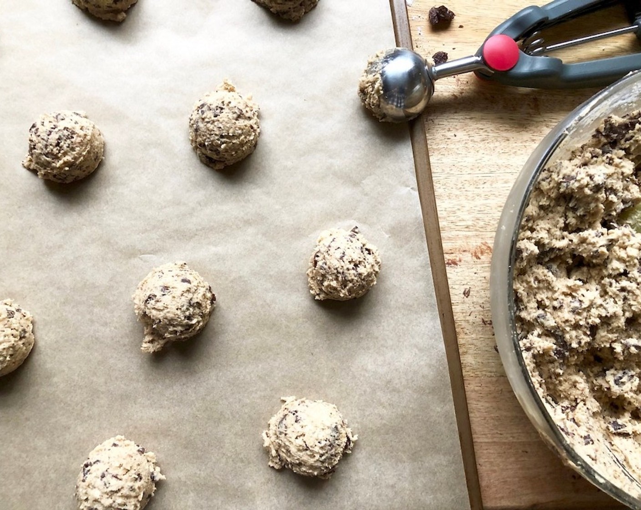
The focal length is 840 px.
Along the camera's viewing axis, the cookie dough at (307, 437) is 45.0 cm out.
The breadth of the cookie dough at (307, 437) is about 4.9 cm.
